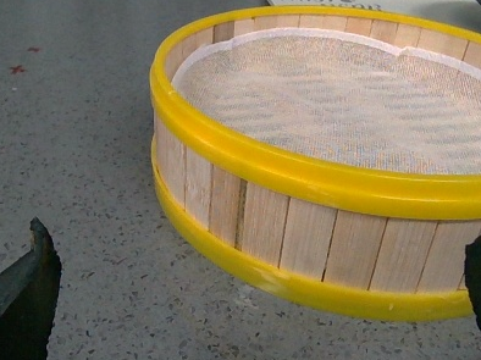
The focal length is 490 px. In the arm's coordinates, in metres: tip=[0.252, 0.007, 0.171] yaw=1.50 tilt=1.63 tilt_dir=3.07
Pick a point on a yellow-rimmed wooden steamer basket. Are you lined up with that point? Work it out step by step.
Yellow-rimmed wooden steamer basket: pixel (332, 236)
Spot straight below the gripper: below the image
Gap right in the image ≈ 0.035 m
Gap up in the image ≈ 0.067 m
Image right, in the arm's axes = (cos(yaw), sin(yaw)) = (cos(1.50), sin(1.50)) = (0.071, 0.997)
Image up, in the arm's axes = (-sin(yaw), cos(yaw)) = (-0.997, 0.071)
Move = gap right × image right + gap up × image up = 0.035 × (0.071, 0.997) + 0.067 × (-0.997, 0.071) = (-0.064, 0.040) m
New position = tip + move = (0.252, 0.007) + (-0.064, 0.040) = (0.188, 0.047) m
Distance to move = √((-0.064)² + 0.040²) = 0.075 m
Lined up (within 0.02 m)? 0.075 ≥ 0.02, so no
